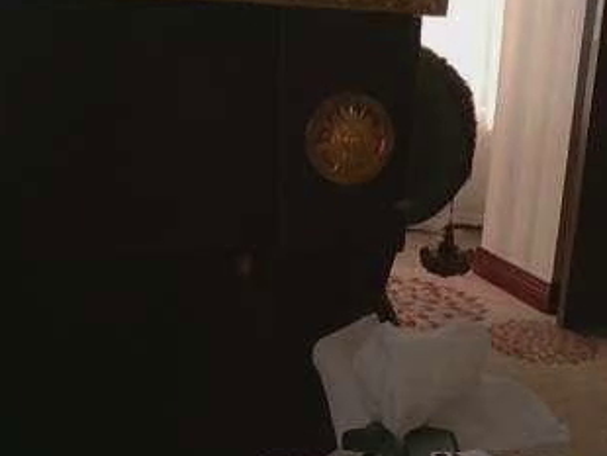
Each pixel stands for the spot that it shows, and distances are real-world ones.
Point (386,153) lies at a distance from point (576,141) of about 171.9 cm.
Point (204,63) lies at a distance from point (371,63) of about 7.7 cm.
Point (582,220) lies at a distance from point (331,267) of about 170.1 cm.
